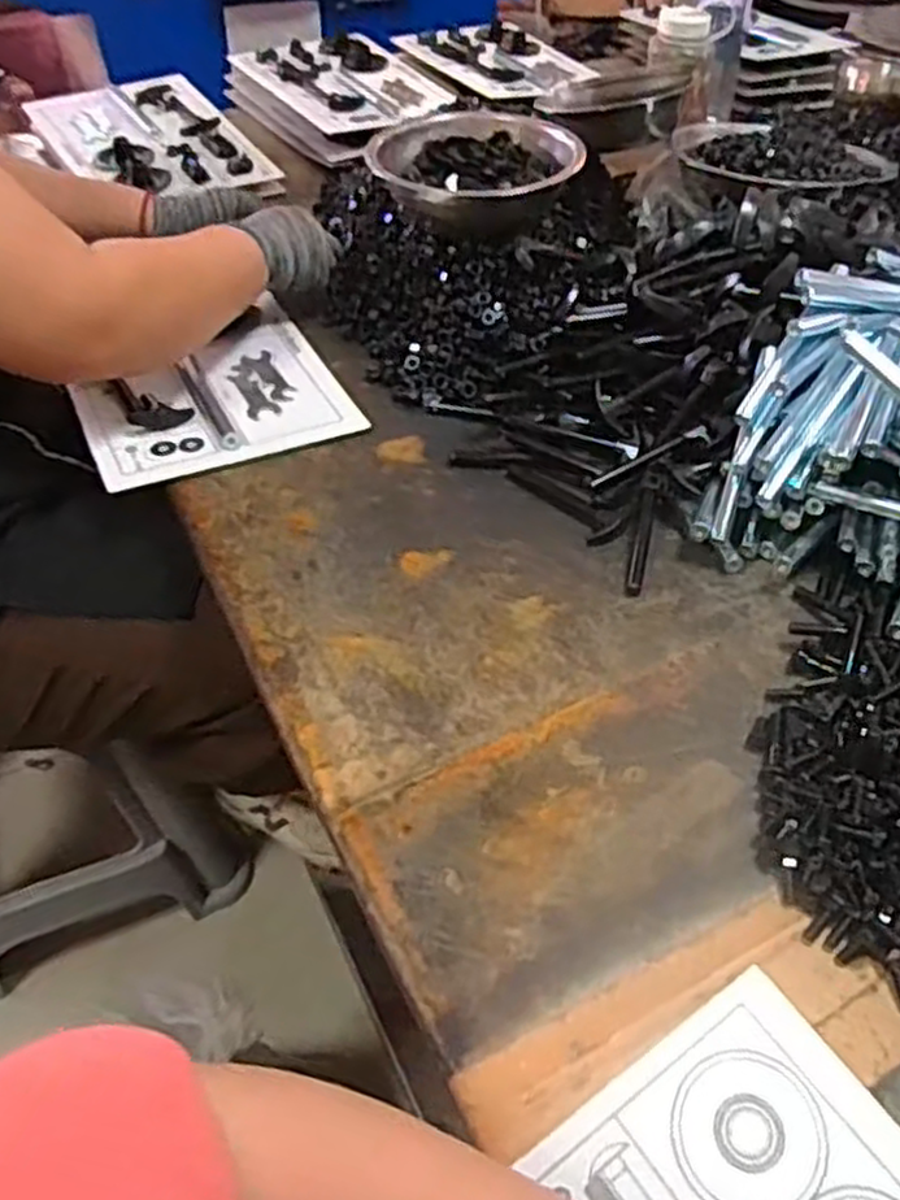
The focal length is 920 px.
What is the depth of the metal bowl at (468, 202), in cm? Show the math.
Edges: (363, 162), (586, 162)
Actual size ≈ 22.9 cm
Apparent size = 586 - 363 = 223 px
Depth = focal length × actual size / apparent size = 920 × 22.9 / 223 = 94.5 cm
